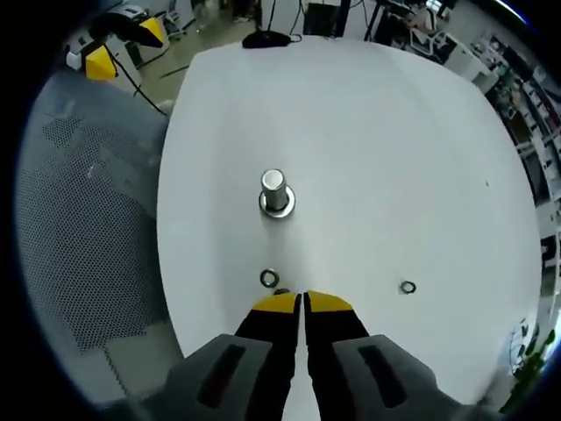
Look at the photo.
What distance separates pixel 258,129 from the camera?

22.3 cm

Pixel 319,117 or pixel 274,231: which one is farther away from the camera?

pixel 319,117

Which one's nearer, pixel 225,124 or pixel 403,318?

pixel 403,318

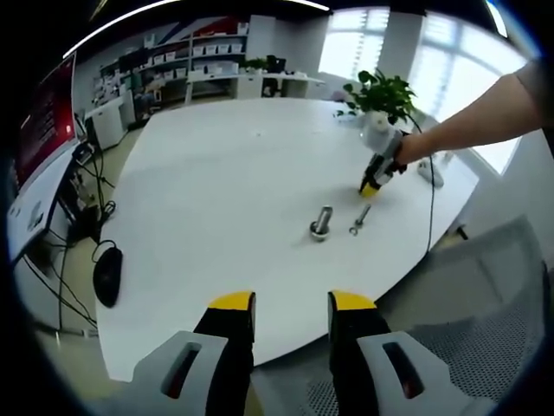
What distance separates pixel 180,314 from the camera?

19.9 cm

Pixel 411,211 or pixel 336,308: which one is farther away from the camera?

pixel 411,211

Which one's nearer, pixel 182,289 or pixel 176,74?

pixel 182,289

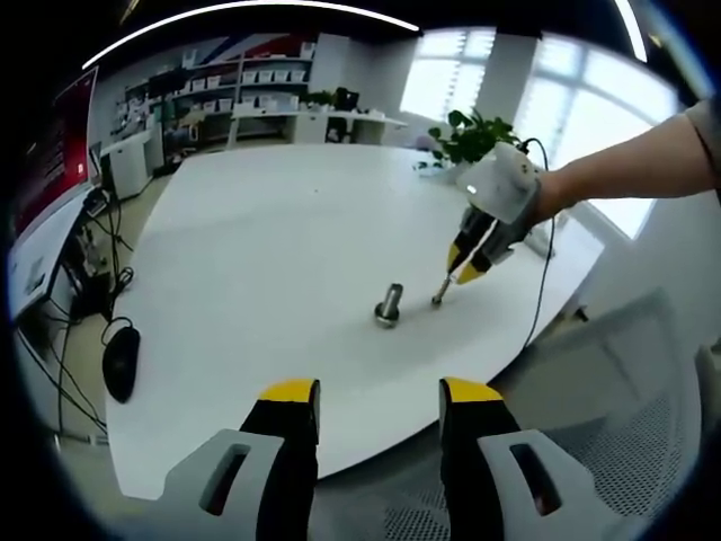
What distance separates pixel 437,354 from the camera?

31.0 cm

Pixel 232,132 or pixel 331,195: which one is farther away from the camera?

pixel 232,132

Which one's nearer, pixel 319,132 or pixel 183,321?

pixel 183,321

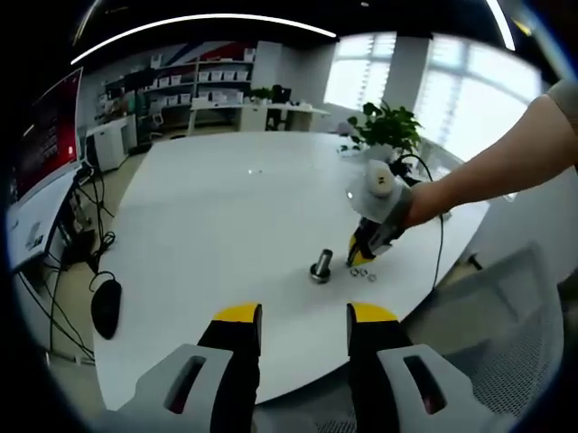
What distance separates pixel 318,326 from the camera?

26.4 cm

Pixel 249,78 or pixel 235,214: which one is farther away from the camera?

pixel 249,78

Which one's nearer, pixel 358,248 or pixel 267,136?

pixel 358,248

